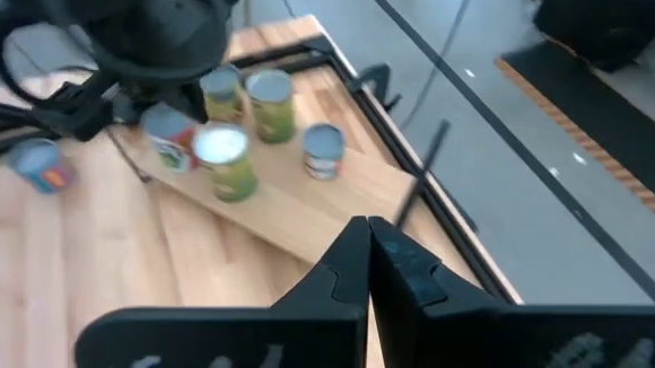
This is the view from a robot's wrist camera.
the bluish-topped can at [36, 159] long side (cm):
9.1
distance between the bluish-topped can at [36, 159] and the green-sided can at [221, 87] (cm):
29.9
